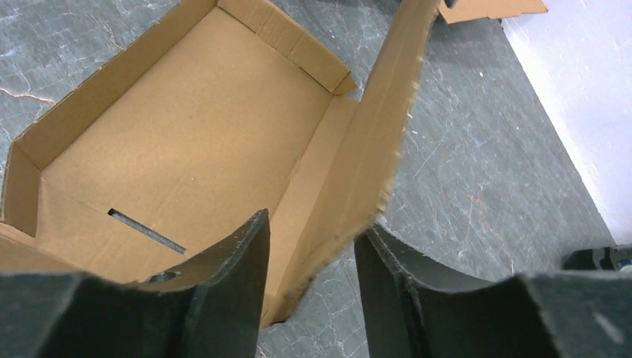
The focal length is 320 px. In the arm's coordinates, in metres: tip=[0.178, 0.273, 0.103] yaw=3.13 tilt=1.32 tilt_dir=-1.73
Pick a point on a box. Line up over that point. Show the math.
Box: at (214, 130)
Spot straight below the gripper: (246, 249)
Error right in the picture ≈ -0.033 m
Error up in the picture ≈ 0.087 m
Picture right, in the arm's axes = (cos(yaw), sin(yaw)) = (cos(3.13), sin(3.13)) = (-1.000, 0.012)
Picture up, in the arm's axes = (-sin(yaw), cos(yaw)) = (-0.012, -1.000)
Move = error right × picture right + error up × picture up = -0.033 × (-1.000, 0.012) + 0.087 × (-0.012, -1.000) = (0.032, -0.087) m
Goal = tip + move = (0.178, 0.273) + (0.032, -0.087) = (0.210, 0.186) m
Distance to move = √(0.032² + (-0.087)²) = 0.093 m
Lined up before moving (within 0.02 m)? 0.093 ≥ 0.02, so no
